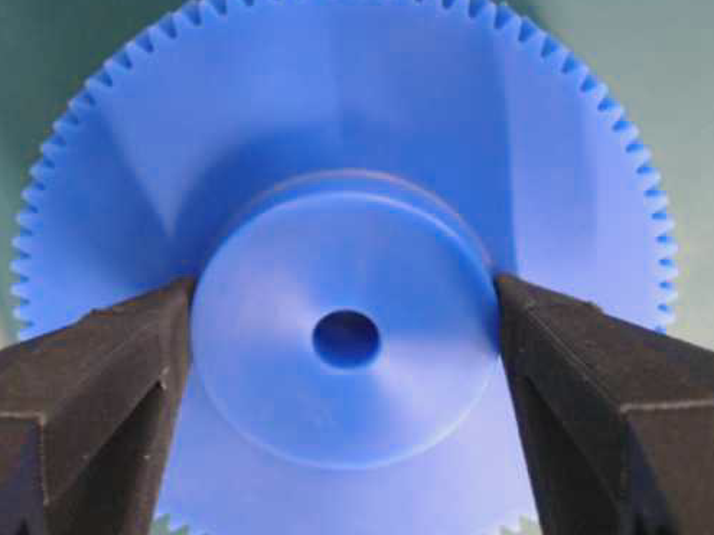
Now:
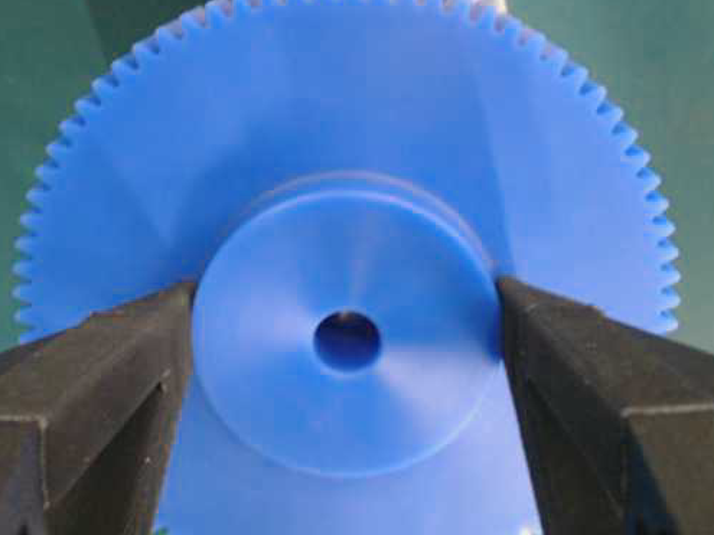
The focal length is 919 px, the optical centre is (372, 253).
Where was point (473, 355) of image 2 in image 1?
moved
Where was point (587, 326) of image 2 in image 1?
on the gripper
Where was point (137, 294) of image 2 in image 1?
moved
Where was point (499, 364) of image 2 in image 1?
moved
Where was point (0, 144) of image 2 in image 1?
out of view
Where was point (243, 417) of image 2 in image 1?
moved
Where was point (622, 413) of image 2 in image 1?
on the gripper
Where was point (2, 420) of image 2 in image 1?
on the gripper
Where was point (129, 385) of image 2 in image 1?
on the gripper
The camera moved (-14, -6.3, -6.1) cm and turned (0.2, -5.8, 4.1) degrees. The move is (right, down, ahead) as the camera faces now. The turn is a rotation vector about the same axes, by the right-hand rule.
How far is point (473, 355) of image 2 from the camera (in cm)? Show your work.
In image 1: it moved, so can't triangulate
Depth by eye: about 15.4 cm
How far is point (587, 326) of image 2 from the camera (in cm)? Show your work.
In image 1: it moves with the camera, so can't triangulate
Depth by eye: about 12.5 cm
